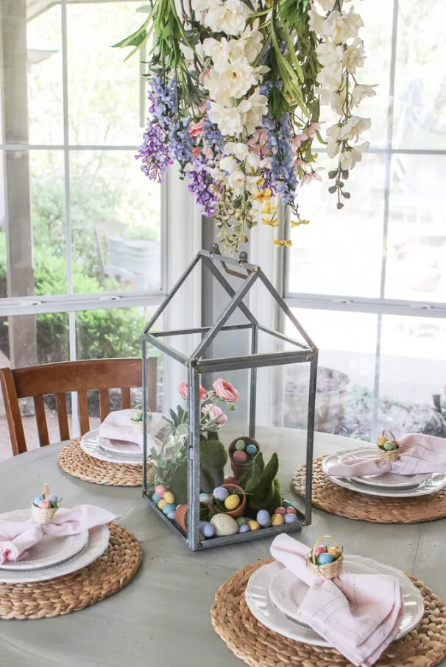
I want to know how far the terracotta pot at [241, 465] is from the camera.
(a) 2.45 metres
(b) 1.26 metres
a
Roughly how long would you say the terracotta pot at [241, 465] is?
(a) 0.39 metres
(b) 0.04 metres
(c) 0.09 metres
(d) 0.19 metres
c
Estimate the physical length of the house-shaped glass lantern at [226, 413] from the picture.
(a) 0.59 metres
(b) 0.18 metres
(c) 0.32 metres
a
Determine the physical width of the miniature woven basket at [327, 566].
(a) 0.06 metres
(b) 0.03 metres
a
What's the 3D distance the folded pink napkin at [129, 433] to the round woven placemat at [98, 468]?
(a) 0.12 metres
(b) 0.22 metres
a
